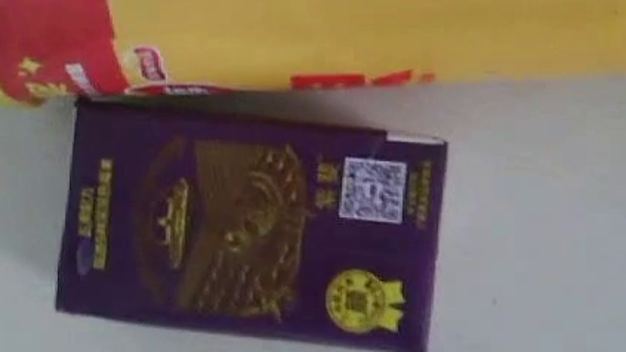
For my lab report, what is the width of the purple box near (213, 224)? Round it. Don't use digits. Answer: Five centimetres.
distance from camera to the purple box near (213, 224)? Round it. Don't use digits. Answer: Sixteen centimetres.
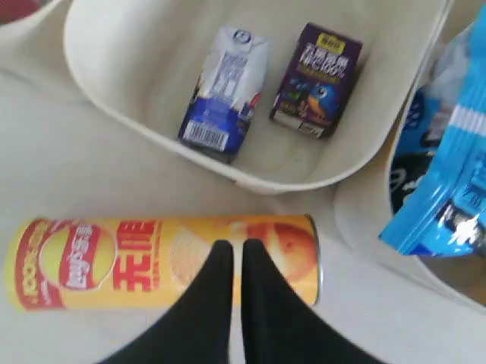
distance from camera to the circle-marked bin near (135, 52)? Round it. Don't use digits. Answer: Twenty-seven centimetres.
